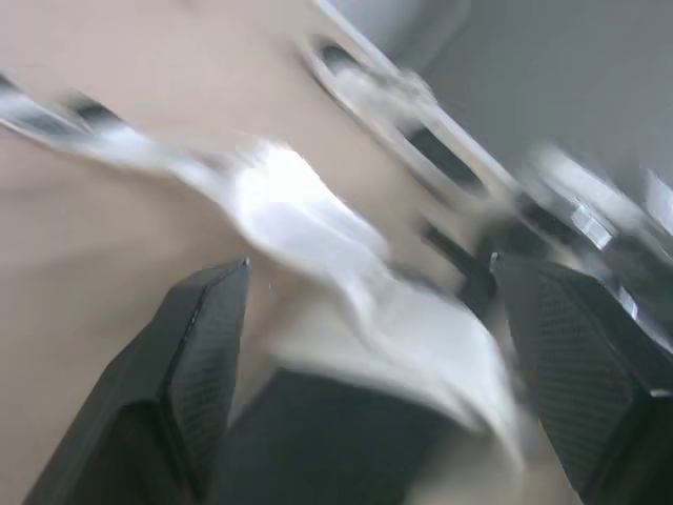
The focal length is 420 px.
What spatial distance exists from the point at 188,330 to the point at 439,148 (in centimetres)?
44.2

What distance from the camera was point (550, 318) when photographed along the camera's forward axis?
0.077 metres

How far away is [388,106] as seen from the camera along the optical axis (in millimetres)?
439

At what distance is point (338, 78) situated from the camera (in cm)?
44.1

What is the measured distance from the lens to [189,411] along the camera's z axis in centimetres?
6.2

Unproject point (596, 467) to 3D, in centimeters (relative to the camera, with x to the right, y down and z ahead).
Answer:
(4.1, 3.5, 6.4)

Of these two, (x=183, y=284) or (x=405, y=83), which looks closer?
(x=183, y=284)

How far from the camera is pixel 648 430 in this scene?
57 millimetres

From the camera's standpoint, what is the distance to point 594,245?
0.200 metres

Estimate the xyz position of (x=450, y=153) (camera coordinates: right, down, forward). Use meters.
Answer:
(0.128, -0.110, 0.475)

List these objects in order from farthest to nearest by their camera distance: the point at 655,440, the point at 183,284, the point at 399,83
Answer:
the point at 399,83 > the point at 183,284 > the point at 655,440

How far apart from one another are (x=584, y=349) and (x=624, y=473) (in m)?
0.019

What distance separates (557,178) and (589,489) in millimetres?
166

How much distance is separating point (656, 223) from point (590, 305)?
0.563 feet

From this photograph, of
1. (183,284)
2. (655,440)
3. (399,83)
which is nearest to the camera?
(655,440)

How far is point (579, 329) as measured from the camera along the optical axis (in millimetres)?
67

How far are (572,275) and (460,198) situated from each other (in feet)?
1.232

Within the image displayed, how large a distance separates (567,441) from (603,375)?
0.67 inches

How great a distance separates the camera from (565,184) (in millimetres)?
198

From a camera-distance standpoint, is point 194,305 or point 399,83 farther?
point 399,83

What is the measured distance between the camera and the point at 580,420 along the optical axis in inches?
2.65

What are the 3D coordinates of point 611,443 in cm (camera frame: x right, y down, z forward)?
(4.1, 3.0, 6.1)

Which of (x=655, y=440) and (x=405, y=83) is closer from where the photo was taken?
(x=655, y=440)
